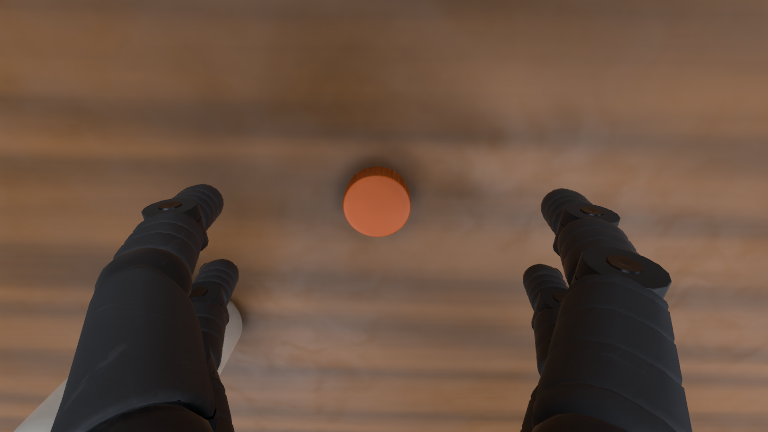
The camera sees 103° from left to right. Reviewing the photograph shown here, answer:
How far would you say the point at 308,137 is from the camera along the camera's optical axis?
16.7cm

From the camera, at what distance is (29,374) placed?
25.3 cm

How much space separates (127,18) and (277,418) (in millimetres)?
310

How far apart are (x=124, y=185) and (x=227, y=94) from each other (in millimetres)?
87

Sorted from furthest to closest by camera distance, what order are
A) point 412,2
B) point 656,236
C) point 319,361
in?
point 319,361, point 656,236, point 412,2

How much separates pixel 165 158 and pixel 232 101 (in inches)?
2.11

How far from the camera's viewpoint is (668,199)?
0.183 metres

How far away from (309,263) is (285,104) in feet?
0.329

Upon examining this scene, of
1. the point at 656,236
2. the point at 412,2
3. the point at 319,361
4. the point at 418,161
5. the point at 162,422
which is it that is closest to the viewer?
the point at 162,422

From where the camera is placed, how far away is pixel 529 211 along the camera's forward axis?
0.187 metres

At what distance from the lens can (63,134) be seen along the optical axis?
0.167 meters

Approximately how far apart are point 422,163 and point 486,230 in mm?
61

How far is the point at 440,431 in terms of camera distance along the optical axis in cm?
28.8

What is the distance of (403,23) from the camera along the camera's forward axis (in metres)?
0.144

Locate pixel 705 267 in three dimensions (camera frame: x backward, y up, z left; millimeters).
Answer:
(-205, -34, -215)

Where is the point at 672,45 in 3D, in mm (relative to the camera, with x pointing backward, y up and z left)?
(-148, 82, -139)

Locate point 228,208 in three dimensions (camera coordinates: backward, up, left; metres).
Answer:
(-0.186, 0.005, 0.095)

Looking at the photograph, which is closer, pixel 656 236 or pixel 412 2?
pixel 412 2

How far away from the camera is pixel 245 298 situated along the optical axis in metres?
0.217

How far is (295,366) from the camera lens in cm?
24.9

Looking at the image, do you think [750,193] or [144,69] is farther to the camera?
[750,193]

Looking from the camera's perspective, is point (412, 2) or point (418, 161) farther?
point (418, 161)

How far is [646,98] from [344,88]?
15.6 centimetres
